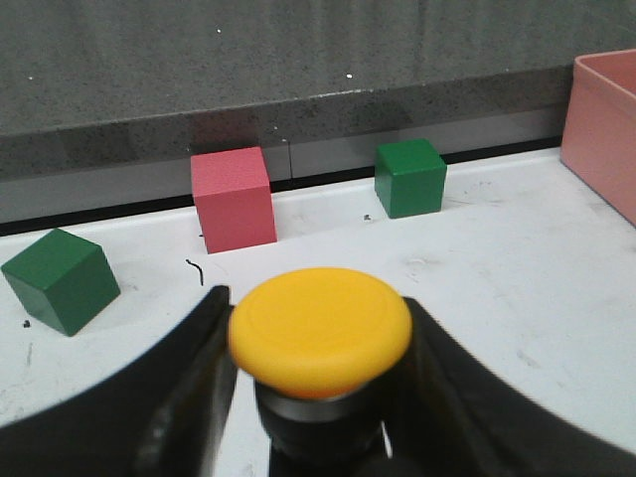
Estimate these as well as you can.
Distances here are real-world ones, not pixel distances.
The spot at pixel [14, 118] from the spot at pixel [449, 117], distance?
14.8 in
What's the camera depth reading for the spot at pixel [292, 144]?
17.4 in
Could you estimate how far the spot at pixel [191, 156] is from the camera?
16.9 in
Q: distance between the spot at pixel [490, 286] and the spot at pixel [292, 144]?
8.1 in
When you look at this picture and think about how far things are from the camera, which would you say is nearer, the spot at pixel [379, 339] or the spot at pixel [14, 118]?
the spot at pixel [379, 339]
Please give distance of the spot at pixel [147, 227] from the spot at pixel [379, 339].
15.0 in
